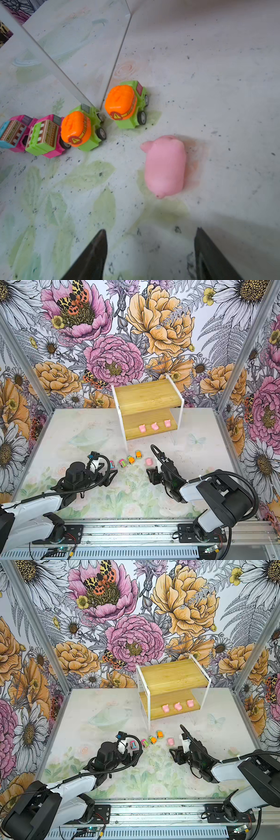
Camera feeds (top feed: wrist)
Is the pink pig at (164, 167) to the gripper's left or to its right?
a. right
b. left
a
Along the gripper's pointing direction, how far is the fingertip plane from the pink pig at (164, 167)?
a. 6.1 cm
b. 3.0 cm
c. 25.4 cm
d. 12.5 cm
b
